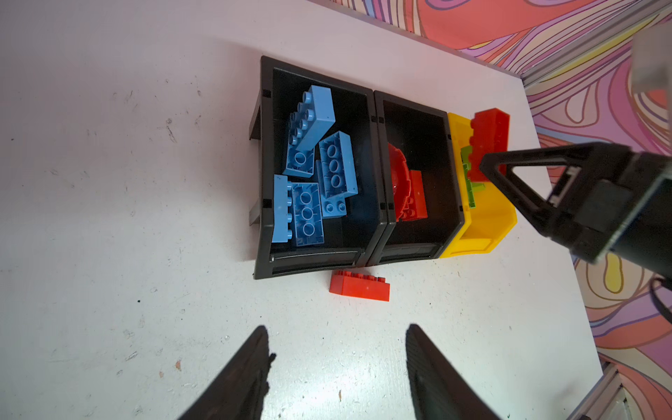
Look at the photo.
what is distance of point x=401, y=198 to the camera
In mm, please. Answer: 271 millimeters
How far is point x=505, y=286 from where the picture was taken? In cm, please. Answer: 42.8 centimeters
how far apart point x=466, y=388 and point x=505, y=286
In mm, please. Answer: 463 millimeters
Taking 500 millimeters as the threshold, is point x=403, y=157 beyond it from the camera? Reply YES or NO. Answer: NO
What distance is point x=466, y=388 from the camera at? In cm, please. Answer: 6.4 centimeters
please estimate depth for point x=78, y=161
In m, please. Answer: 0.196 meters
